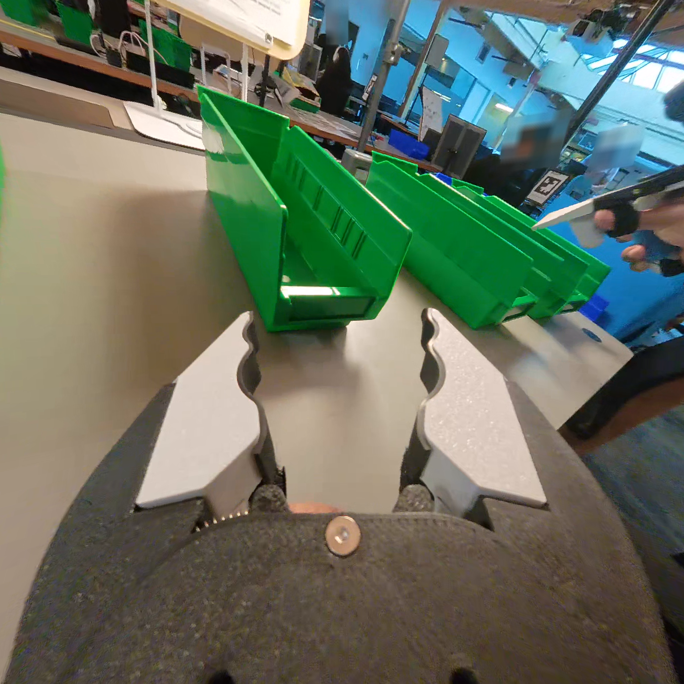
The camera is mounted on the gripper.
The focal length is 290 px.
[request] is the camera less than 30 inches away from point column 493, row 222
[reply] yes
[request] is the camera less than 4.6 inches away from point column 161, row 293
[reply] no
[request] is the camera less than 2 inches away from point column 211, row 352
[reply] no
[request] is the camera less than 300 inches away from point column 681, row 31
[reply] yes
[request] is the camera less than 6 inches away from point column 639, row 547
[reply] no
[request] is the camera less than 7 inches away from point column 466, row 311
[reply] no
